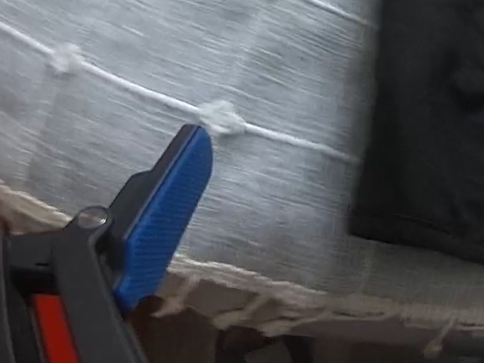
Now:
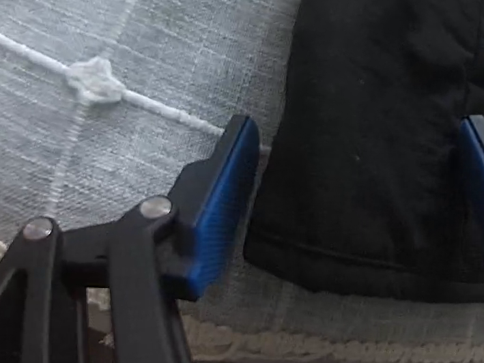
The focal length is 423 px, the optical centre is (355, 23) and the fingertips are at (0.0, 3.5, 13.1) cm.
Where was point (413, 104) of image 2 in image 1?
[458, 123]
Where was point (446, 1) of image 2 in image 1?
[478, 48]
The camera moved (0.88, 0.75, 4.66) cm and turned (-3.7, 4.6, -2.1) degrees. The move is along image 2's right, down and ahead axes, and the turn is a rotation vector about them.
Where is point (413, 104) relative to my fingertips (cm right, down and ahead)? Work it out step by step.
In image 1: (458, 123)
Lens distortion: small
Corrected for the turn = (458, 123) rotated by (3.7, -4.6, 2.1) degrees = (418, 96)
Parallax in y = 96 - 104 = -8 px, too small to triangulate
Depth ≈ 12.0 cm
Right of the camera = (x - centre x) * depth / focal length = (413 - 355) * 12.0 / 423 = 1.6 cm
Down from the camera = (y - centre y) * depth / focal length = (104 - 23) * 12.0 / 423 = 2.3 cm
From the fingertips = (right, down, depth) - fingertips = (1.6, 2.3, 12.0) - (0.0, 3.5, 13.1) = (1.6, -1.2, -1.1) cm
Between the fingers? maybe
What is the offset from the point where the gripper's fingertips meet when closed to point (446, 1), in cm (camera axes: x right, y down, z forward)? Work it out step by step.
In image 1: (478, 48)
Lens distortion: small
Corrected for the turn = (478, 48) rotated by (3.7, -4.6, 2.1) degrees = (441, 24)
Parallax in y = 24 - 1 = 23 px
Pixels from centre = 24 - 23 = 1 px
Depth = (focal length * move down - pixels from centre * move ahead) / parallax = (423 * 0.75 - 1 * 4.66) / 23 = (317.25 - 4.66) / 23 = 312.59 / 23 = 13.6 cm
Right of the camera = (x - centre x) * depth / focal length = (446 - 355) * 13.6 / 423 = 2.9 cm
Down from the camera = (y - centre y) * depth / focal length = (1 - 23) * 13.6 / 423 = -0.7 cm
From the fingertips = (right, down, depth) - fingertips = (2.9, -0.7, 13.6) - (0.0, 3.5, 13.1) = (2.9, -4.2, 0.5) cm
Between the fingers? no
